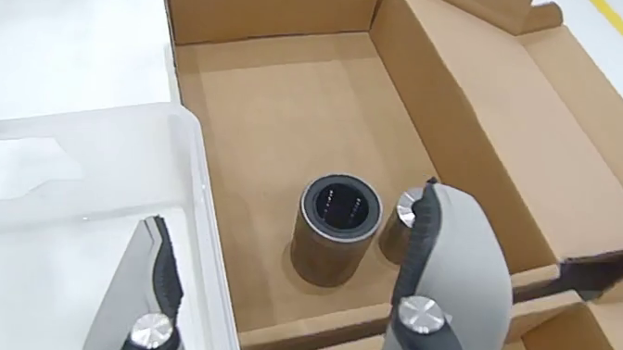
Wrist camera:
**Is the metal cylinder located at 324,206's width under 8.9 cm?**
Yes

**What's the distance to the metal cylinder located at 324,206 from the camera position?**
28.5 cm

